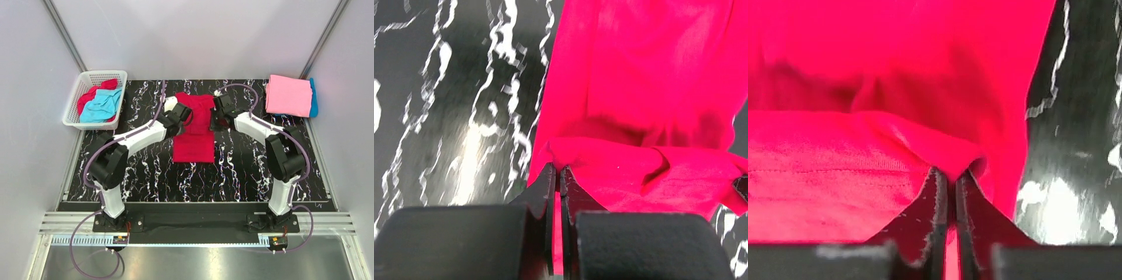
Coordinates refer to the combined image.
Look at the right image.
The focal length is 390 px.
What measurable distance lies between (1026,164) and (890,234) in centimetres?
12.9

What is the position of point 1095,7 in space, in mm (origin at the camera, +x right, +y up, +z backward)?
(72, 60, -169)

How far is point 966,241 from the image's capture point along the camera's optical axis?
0.08 metres

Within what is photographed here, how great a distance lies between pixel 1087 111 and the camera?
18.3 cm

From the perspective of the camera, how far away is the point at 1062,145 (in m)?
0.19

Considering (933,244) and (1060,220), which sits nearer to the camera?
(933,244)

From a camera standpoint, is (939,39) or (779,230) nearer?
(939,39)

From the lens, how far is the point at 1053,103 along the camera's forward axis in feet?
0.61

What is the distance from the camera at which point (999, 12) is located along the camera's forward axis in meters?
0.17

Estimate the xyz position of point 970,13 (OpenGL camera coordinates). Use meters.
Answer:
(0.016, 0.058, -0.174)

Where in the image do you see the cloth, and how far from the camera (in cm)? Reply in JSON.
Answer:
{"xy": [893, 2], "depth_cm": 18.9}

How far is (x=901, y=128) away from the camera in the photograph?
16.4 centimetres

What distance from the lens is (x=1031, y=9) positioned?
0.17 metres

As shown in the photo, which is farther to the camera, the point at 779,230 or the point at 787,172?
the point at 779,230

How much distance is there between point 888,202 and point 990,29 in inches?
3.66

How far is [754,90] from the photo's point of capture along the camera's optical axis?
0.750ft

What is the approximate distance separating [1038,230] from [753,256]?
193mm

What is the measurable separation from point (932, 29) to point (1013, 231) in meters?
0.12
